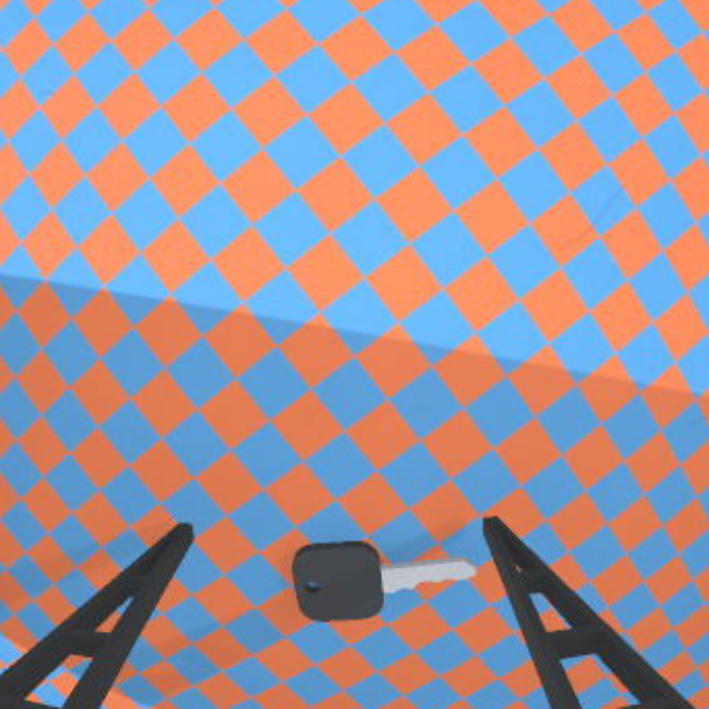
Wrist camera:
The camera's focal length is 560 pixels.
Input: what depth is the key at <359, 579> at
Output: Its depth is about 141 mm.
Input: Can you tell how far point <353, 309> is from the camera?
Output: Roughly 133 mm.
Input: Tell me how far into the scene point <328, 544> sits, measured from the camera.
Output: That's 142 mm.
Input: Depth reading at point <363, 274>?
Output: Point <363, 274> sits about 132 mm away.
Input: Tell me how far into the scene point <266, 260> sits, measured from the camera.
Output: Approximately 132 mm.
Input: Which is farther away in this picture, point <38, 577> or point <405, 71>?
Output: Point <38, 577>, it's more distant.
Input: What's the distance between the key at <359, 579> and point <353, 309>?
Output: Straight line: 71 mm.
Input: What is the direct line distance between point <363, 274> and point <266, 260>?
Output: It comes to 24 mm.
